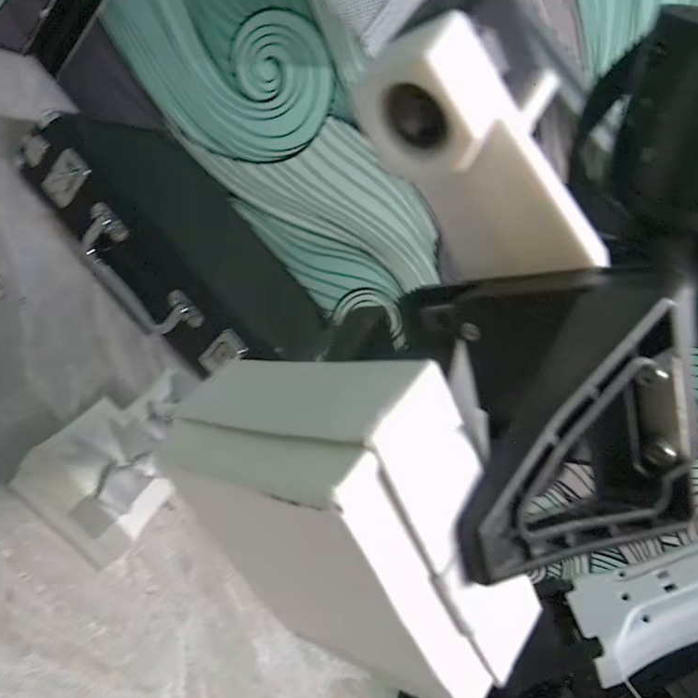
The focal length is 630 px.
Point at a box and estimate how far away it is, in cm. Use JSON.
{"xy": [322, 461], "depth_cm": 13.1}
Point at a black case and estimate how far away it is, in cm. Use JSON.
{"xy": [180, 256], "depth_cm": 53.6}
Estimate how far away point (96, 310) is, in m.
0.511
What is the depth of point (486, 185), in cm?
19.1
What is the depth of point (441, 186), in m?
0.198
